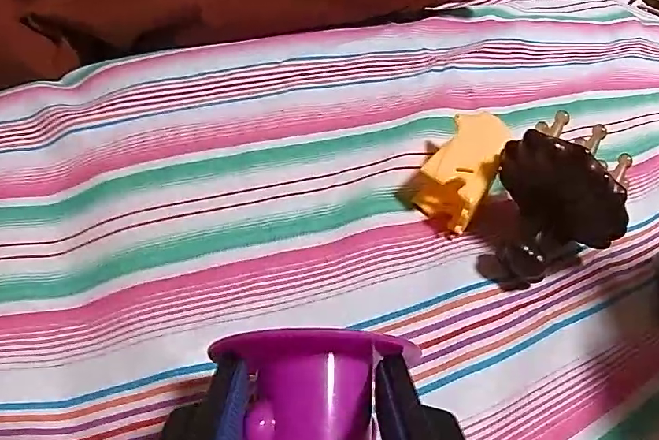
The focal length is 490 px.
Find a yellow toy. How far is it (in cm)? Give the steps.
Pixel: (460, 173)
Edge pixels: (427, 149), (490, 187)
Span in pixels = sqrt((490 - 427)^2 + (187 - 149)^2) = 74 px
Real span: about 3.2 cm
Distance = focal length * real span / span in pixels = 490 * 3.2 / 74 = 21.2 cm
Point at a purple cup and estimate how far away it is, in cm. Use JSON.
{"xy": [314, 422], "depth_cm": 9.9}
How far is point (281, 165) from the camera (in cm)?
22.4
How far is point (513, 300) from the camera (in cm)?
18.0
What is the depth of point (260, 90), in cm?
26.4
